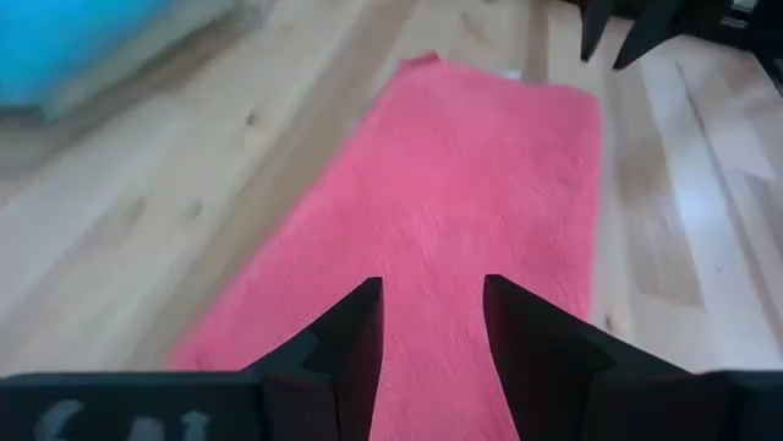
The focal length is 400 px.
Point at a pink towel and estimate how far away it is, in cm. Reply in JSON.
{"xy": [453, 197], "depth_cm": 23.5}
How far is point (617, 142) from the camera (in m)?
0.294
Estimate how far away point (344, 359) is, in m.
0.062
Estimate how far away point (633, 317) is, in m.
0.201
